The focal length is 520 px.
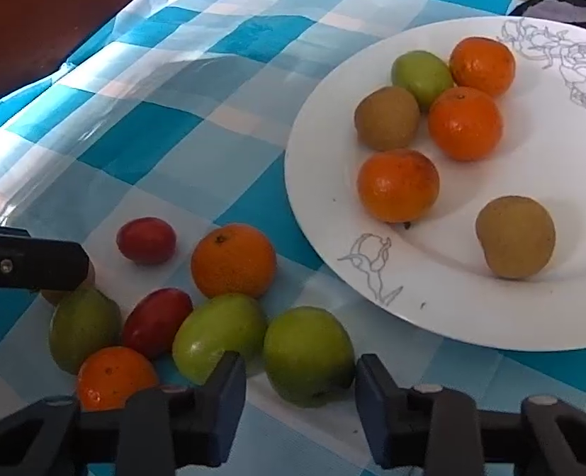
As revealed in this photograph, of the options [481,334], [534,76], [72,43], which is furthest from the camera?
[72,43]

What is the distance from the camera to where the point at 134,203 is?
25.4 centimetres

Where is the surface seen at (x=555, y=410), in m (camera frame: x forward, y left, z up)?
(0.079, -0.045, -0.030)

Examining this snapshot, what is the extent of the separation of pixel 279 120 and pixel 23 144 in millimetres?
182

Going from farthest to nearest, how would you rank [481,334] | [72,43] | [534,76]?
[72,43] > [534,76] > [481,334]

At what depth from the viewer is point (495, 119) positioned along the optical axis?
20.5 cm

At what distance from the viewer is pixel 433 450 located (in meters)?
0.073

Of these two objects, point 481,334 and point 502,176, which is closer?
point 481,334

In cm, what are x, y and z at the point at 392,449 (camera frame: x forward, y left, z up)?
(9.3, -1.9, -4.0)

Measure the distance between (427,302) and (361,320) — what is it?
0.089 ft

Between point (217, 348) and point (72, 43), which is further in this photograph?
point (72, 43)

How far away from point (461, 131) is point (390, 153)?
3.6cm

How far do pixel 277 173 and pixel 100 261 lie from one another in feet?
0.305

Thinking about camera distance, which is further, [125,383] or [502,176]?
[502,176]

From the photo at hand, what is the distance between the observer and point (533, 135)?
0.223 metres

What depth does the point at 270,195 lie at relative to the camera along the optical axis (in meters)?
0.240

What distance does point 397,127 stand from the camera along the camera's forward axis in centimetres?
22.1

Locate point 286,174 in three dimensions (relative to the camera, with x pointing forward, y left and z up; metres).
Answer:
(0.224, 0.003, 0.027)

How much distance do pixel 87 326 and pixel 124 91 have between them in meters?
0.200

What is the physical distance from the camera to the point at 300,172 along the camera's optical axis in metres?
0.225

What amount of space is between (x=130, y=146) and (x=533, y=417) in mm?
257

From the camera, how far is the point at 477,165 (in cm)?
21.8

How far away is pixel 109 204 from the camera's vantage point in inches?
10.13
